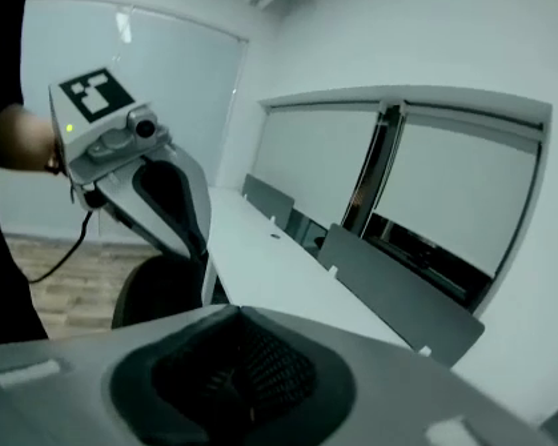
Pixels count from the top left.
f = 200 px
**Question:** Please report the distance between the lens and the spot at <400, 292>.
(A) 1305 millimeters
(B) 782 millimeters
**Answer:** B

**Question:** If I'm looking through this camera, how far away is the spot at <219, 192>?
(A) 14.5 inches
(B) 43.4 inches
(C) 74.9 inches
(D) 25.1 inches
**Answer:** C

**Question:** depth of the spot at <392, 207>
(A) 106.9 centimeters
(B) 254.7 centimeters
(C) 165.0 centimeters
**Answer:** A

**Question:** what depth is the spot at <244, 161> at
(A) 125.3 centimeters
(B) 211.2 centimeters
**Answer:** B

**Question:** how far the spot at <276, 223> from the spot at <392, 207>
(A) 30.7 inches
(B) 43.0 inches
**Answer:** A

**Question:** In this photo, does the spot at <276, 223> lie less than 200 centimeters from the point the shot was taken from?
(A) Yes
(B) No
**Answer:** A

